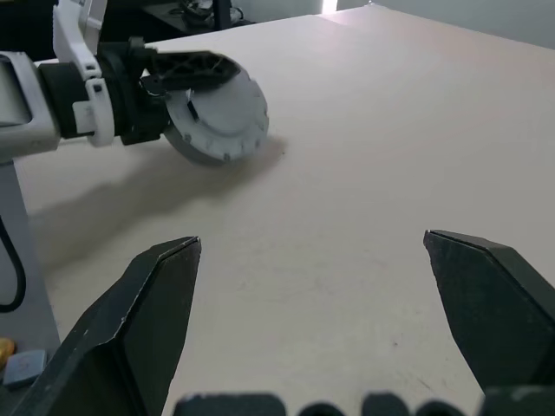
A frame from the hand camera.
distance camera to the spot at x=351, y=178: 11 inches
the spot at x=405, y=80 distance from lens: 18 inches
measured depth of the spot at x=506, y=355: 3 inches
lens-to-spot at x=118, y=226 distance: 9 inches
